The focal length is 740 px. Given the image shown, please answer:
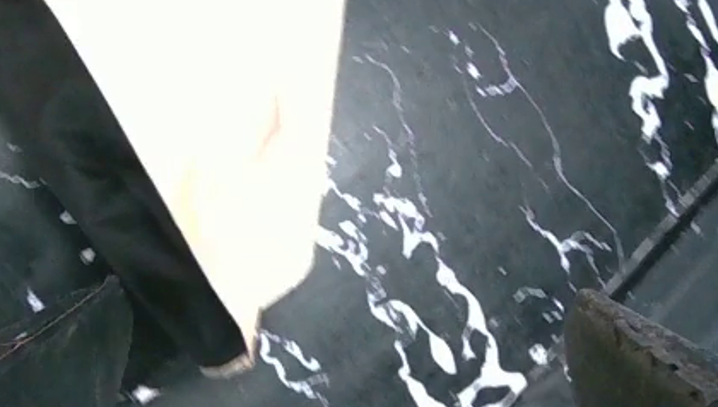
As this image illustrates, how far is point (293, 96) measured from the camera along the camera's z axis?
0.702 feet

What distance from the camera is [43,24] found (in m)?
0.18

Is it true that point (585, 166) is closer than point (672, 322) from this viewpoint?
Yes

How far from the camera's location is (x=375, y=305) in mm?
240

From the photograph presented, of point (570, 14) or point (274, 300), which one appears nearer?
point (274, 300)

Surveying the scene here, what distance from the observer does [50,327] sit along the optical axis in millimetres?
119

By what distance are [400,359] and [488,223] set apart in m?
0.06

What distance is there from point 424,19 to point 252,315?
4.31 inches

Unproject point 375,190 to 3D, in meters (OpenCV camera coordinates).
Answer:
(0.005, -0.004, 0.237)

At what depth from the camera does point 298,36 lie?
0.700 ft

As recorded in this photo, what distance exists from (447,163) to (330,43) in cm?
5.7

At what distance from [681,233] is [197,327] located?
204 millimetres

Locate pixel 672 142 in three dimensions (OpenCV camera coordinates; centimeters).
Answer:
(12.5, -2.4, 29.6)

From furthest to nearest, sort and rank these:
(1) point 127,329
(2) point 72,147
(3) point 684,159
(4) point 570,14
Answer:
(3) point 684,159 → (4) point 570,14 → (2) point 72,147 → (1) point 127,329

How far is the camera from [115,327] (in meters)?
0.15

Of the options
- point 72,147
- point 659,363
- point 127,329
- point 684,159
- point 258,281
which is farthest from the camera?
point 684,159

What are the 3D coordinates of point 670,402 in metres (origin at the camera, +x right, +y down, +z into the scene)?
(0.043, 0.027, 0.101)

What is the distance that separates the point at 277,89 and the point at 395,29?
0.05m

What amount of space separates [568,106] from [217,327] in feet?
0.49

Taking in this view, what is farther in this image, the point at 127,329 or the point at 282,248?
the point at 282,248

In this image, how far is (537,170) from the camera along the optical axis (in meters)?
0.27

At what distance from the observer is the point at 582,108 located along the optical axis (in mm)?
274

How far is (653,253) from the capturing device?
0.30 meters
